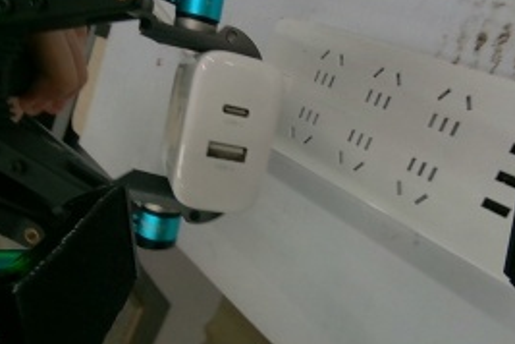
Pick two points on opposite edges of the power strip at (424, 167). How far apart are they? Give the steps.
Physical span ~ 8.5 cm
Edge pixels: (408, 224), (453, 66)
Span in pixels = sqrt((453 - 408)**2 + (224 - 66)**2) = 164 px
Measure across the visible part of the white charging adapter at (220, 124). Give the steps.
Physical span ~ 4.7 cm
Edge pixels: (205, 210), (234, 54)
Span in pixels = sqrt((234 - 205)**2 + (210 - 54)**2) = 159 px
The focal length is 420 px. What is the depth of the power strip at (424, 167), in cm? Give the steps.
Distance = focal length * physical span / span in pixels = 420 * 8.5 / 164 = 21.8 cm
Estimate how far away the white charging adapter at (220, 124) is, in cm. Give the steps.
Distance = focal length * physical span / span in pixels = 420 * 4.7 / 159 = 12.4 cm
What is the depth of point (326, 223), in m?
0.288
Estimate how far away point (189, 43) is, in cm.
13.3
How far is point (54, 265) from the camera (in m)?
0.066
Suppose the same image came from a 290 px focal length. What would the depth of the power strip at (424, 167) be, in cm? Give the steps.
Distance = focal length * physical span / span in pixels = 290 * 8.5 / 164 = 15.0 cm
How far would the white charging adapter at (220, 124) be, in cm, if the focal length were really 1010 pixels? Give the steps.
Distance = focal length * physical span / span in pixels = 1010 * 4.7 / 159 = 29.9 cm
